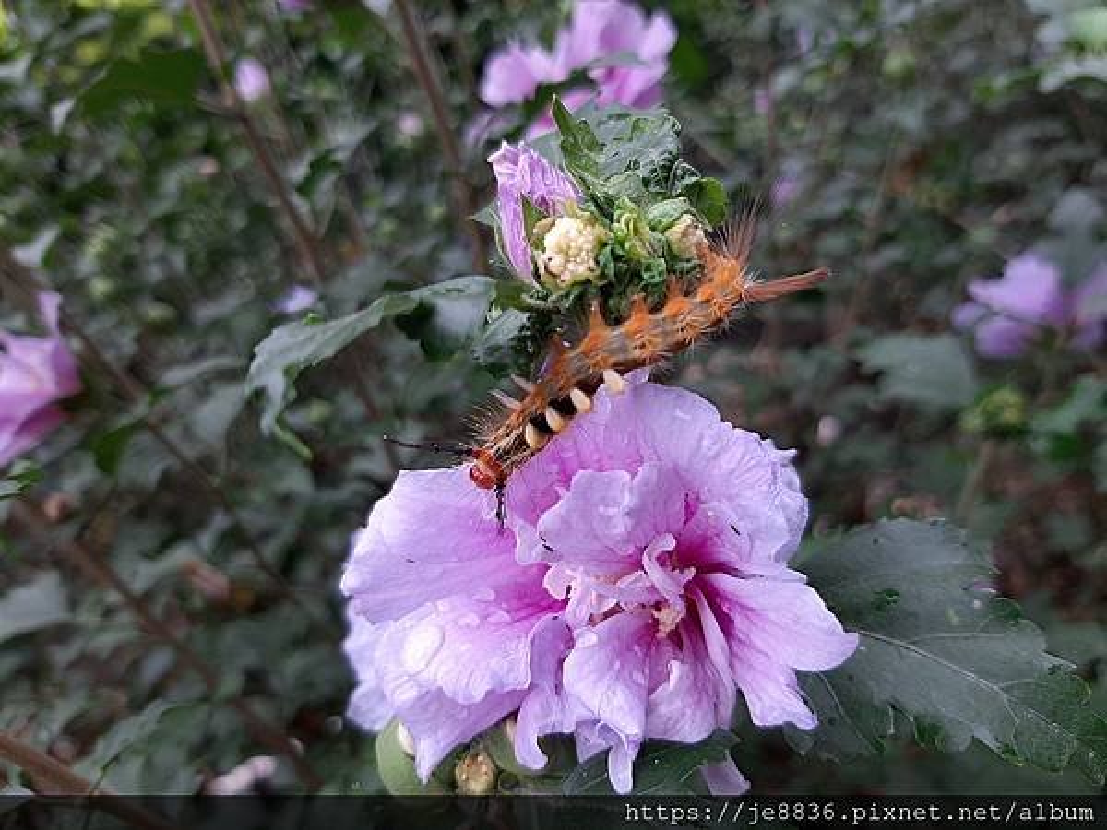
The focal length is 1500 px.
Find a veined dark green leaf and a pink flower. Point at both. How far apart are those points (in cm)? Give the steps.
Veined dark green leaf: at (329, 338), depth: about 20.8 cm
Pink flower: at (593, 591), depth: about 19.9 cm
Difference across the image: about 5.0 cm
Depth difference = 20.8 - 19.9 = 0.9 cm
Straight-line distance = sqrt(difference across the image^2 + depth difference^2) = sqrt(5.0^2 + 0.9^2) = 5.1 cm
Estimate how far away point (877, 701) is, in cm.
20.8
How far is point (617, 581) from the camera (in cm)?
20.0
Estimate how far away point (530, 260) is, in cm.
20.0
